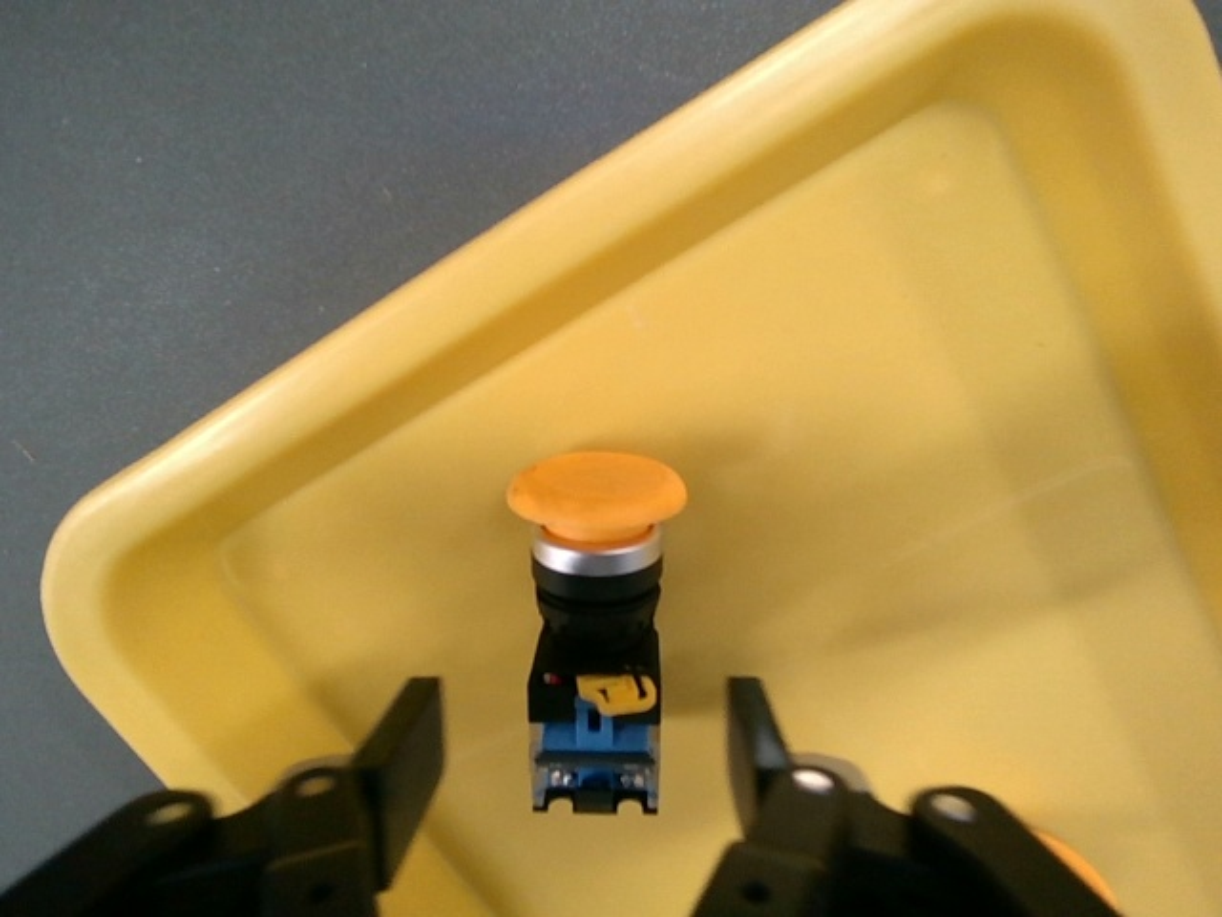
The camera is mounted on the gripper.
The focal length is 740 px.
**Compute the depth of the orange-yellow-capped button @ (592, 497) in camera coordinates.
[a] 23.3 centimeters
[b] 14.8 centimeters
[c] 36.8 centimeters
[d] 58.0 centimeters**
b

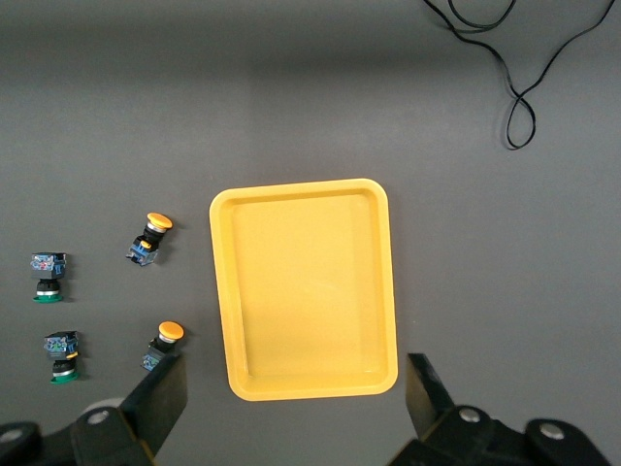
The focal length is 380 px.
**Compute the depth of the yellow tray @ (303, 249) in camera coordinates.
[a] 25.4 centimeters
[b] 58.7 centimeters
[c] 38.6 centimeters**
b

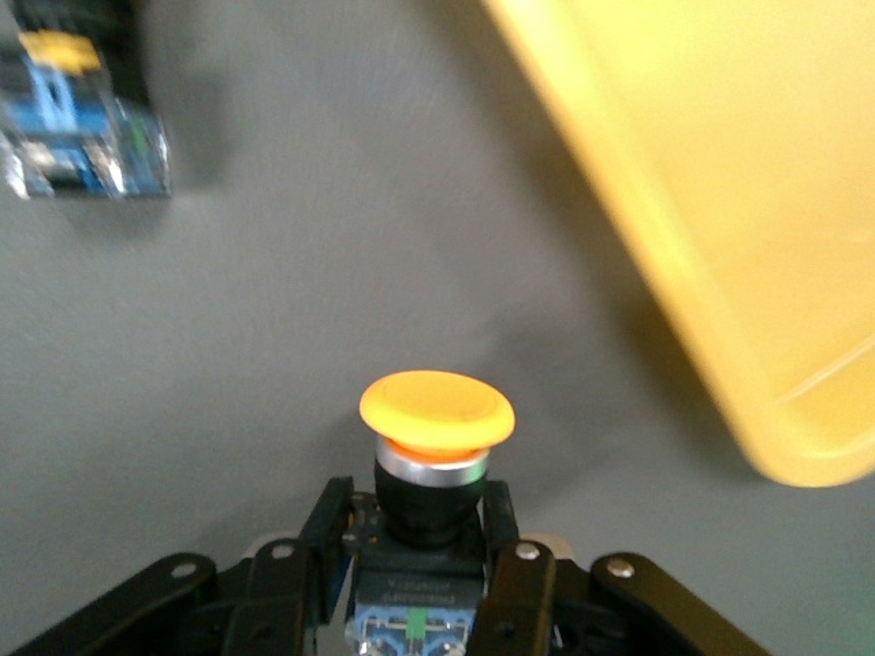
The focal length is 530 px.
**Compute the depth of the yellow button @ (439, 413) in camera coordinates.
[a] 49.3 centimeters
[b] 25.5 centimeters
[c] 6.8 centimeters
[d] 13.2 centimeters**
d

